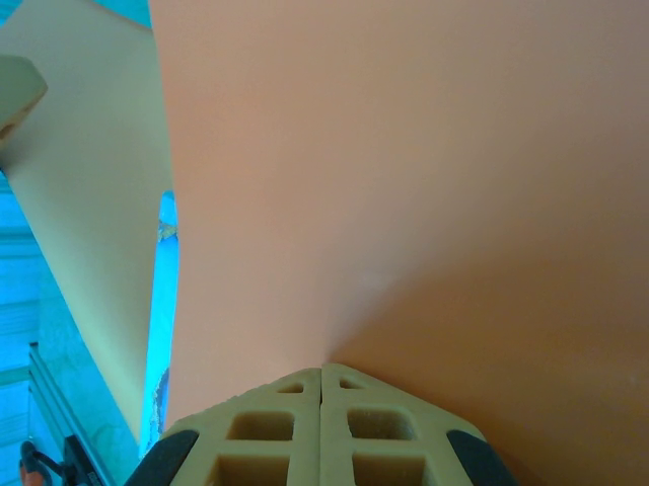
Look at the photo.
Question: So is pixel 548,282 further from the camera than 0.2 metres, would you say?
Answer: no

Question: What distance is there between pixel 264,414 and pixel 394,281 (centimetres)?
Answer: approximately 3.6 centimetres

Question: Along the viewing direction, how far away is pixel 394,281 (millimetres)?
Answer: approximately 83 millimetres

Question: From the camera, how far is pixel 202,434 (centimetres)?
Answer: approximately 6.3 centimetres

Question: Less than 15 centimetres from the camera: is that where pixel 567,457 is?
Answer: yes

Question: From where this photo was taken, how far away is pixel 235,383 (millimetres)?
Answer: approximately 122 millimetres

